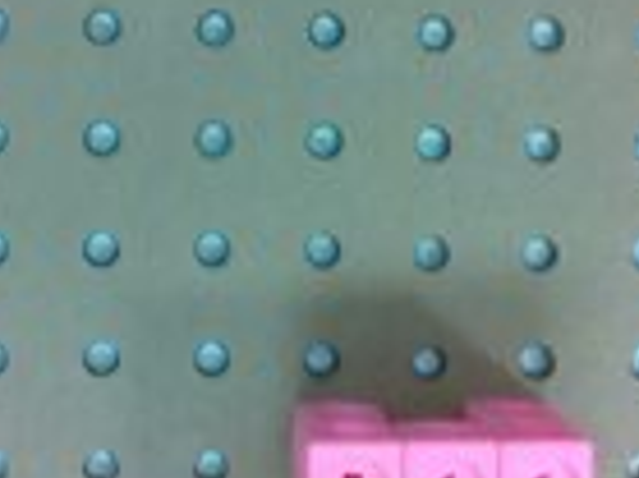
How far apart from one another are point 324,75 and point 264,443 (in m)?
0.081

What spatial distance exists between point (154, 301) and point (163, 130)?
37mm

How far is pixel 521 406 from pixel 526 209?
0.140 feet

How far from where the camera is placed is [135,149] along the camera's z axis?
11.84 inches

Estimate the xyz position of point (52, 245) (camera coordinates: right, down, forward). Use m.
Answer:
(-0.057, 0.001, 0.301)

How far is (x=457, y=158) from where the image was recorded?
1.005ft

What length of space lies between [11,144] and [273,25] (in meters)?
0.062

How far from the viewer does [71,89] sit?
29.9 cm

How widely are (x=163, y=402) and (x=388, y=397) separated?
0.161 feet

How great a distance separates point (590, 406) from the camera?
314 mm

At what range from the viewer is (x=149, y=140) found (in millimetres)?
301

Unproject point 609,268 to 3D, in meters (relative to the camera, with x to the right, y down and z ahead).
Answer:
(0.063, 0.006, 0.311)

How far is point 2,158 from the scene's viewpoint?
0.980 ft

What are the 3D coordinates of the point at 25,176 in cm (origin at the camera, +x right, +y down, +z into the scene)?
(-6.3, -1.3, 29.9)

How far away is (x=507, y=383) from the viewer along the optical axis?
31.2 centimetres

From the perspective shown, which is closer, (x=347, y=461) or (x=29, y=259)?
(x=347, y=461)

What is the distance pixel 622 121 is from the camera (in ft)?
1.014

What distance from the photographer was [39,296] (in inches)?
11.88

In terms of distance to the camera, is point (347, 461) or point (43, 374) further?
point (43, 374)

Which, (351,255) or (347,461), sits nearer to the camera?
(347,461)

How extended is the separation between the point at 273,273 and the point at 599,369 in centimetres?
7.5
